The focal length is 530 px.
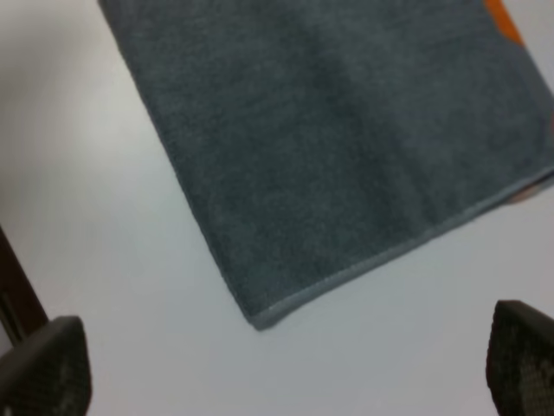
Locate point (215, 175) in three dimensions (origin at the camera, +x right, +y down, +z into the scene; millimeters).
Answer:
(-48, -25, 396)

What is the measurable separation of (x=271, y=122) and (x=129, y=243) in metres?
0.141

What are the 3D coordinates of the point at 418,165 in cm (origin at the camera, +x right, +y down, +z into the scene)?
(11.4, -3.5, 43.2)

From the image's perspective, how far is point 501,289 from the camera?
16.97 inches

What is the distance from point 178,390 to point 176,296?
0.063 meters

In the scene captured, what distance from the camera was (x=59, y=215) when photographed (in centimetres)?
37.2

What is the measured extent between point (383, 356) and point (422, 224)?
0.356 feet

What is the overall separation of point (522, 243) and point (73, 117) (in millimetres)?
370

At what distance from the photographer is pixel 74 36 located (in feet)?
1.316

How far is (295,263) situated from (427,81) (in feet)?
0.645

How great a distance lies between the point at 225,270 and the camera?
38.4cm

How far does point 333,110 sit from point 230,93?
0.084 m

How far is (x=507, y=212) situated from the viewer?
17.63 inches

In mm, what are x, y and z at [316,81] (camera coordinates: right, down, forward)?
(30, -104, 429)

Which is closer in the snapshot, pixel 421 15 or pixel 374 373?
pixel 374 373

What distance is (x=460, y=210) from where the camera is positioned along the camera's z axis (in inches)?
17.08

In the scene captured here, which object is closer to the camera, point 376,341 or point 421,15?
point 376,341

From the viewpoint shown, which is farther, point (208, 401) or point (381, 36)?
point (381, 36)

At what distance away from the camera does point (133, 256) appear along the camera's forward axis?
37.7 cm

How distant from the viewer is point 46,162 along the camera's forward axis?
1.240ft

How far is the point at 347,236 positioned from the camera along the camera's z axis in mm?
409
